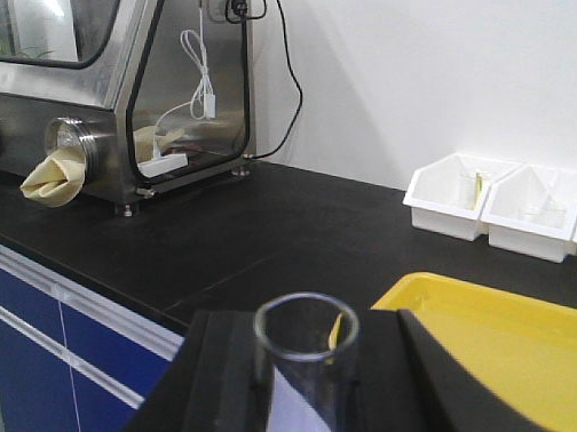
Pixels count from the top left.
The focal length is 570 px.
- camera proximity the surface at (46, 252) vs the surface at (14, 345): the surface at (46, 252)
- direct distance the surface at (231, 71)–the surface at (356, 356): 53.0 inches
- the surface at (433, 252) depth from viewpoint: 40.2 inches
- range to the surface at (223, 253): 40.5 inches
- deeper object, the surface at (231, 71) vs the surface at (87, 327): the surface at (231, 71)
